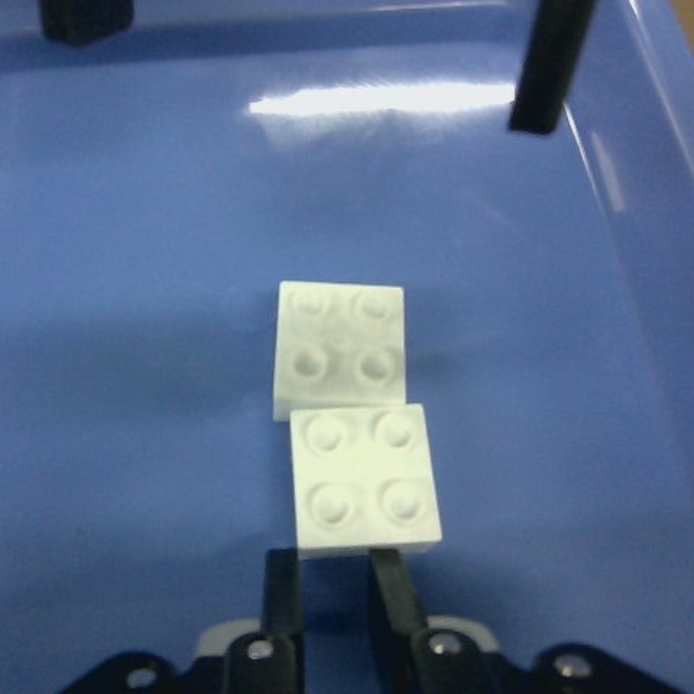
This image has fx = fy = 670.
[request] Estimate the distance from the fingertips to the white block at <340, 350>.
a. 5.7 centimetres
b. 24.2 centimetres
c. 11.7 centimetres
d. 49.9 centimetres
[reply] a.
